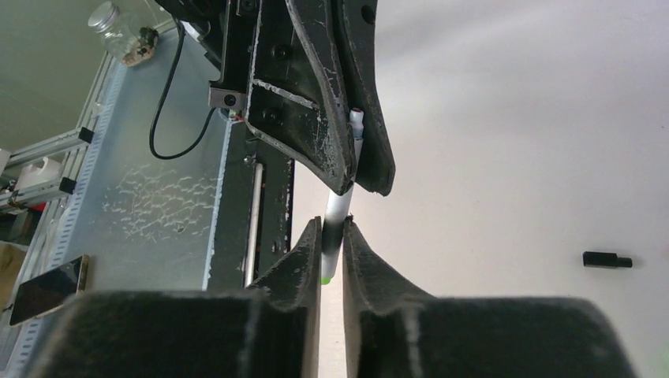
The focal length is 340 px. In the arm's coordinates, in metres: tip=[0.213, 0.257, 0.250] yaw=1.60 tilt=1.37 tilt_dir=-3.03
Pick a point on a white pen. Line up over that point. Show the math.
White pen: at (338, 201)
Where the gripper would land: (421, 302)
Gap right in the picture ≈ 0.010 m (measured in the arm's xy plane; from this camera angle, the point appears left of the landing spot)
Gap up in the picture ≈ 0.003 m
Picture right, in the arm's axes = (cos(yaw), sin(yaw)) = (cos(1.60), sin(1.60)) = (-0.029, 1.000)
Picture up, in the arm's axes = (-sin(yaw), cos(yaw)) = (-1.000, -0.029)
Move = gap right × picture right + gap up × picture up = 0.010 × (-0.029, 1.000) + 0.003 × (-1.000, -0.029) = (-0.003, 0.010) m
Target = tip + move = (0.213, 0.257) + (-0.003, 0.010) = (0.210, 0.267) m
Distance to move = √((-0.003)² + 0.010²) = 0.010 m
Already lined up (within 0.02 m)? 0.010 < 0.02, so yes
